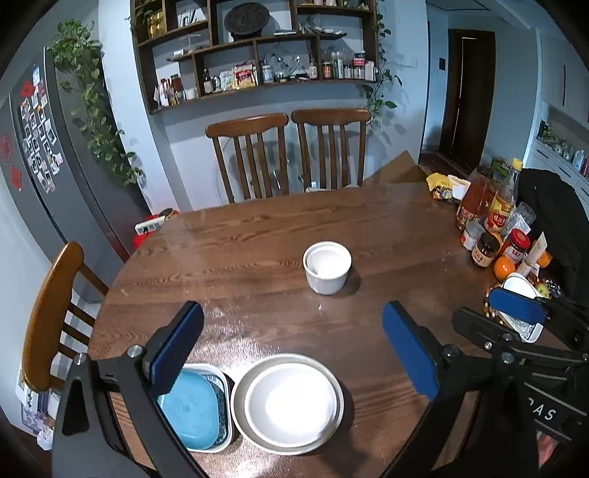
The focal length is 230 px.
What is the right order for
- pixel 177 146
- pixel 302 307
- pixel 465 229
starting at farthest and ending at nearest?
pixel 177 146 → pixel 465 229 → pixel 302 307

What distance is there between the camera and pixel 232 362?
313 millimetres

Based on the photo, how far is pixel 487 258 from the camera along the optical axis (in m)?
0.361

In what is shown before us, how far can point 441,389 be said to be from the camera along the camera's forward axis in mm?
52

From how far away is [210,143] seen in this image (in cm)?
122.0

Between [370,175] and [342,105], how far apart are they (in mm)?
543

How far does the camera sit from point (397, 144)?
4.374ft

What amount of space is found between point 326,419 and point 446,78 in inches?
139.04

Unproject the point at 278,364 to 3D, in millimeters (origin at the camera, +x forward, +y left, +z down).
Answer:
(267, 23, 163)

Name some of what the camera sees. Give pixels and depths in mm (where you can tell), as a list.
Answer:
- fridge (44, 154)
- small white bowl (327, 266): 407 mm
- white rectangular dish (229, 423): 223 mm
- larger grey plate (240, 401): 230 mm

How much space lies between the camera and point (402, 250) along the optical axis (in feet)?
1.502

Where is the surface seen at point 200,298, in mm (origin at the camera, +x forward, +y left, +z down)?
(409, 188, 112)

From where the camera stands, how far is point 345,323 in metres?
0.354

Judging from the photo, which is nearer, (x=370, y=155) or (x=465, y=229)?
(x=465, y=229)

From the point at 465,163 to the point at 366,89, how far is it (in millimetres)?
2362

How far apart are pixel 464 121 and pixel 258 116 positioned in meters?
2.858

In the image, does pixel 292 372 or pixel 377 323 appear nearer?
pixel 292 372

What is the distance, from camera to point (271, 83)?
920 mm
